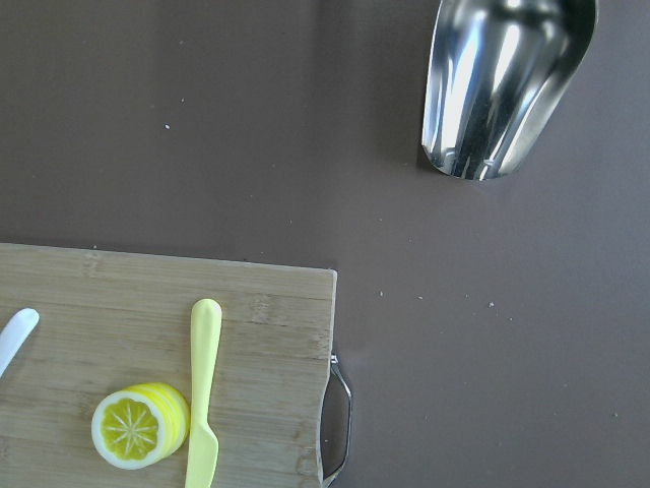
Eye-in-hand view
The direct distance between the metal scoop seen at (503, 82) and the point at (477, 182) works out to 6.9 centimeters.
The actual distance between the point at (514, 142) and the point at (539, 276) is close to 9.7 centimeters.
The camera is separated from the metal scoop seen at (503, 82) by 31.2 centimeters.
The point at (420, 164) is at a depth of 34.1 centimeters.
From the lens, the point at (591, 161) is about 33.0 centimeters away.
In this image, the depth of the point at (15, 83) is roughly 36.7 centimeters.
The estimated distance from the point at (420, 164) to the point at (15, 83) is 32.1 centimeters.
